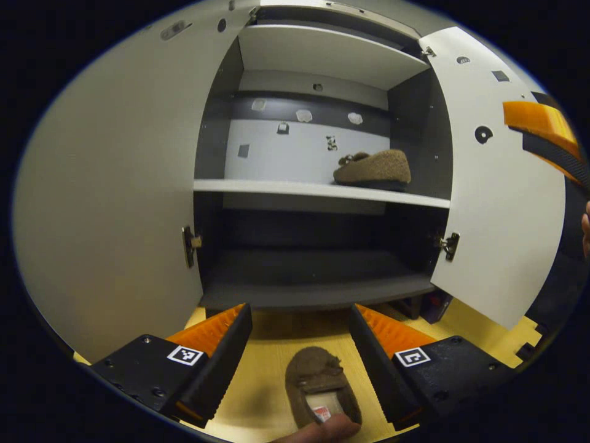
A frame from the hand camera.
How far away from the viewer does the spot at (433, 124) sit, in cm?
31.7 cm
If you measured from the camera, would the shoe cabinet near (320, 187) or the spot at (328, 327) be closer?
the shoe cabinet near (320, 187)
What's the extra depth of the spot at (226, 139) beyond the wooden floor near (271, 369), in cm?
22.8 cm
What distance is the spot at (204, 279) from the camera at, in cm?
29.9 cm
